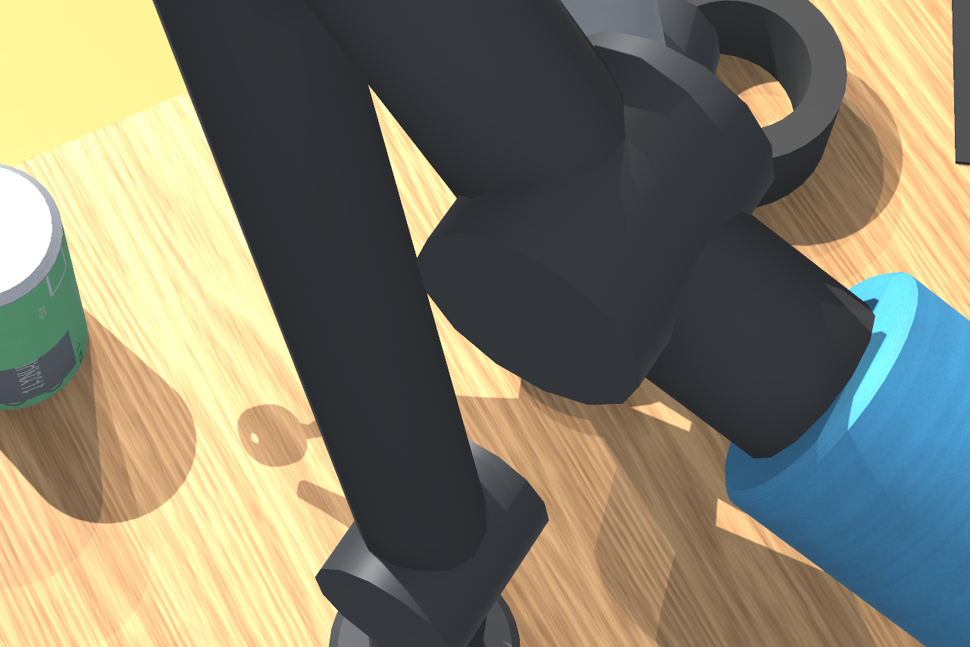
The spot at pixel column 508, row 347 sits 0.563 metres from the camera.
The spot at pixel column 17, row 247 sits 0.964 metres from the camera.
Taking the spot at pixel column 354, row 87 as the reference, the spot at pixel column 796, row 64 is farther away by 0.506 metres.
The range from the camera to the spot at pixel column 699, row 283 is 0.541 metres.
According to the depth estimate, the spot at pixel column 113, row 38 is 1.859 metres from the camera.
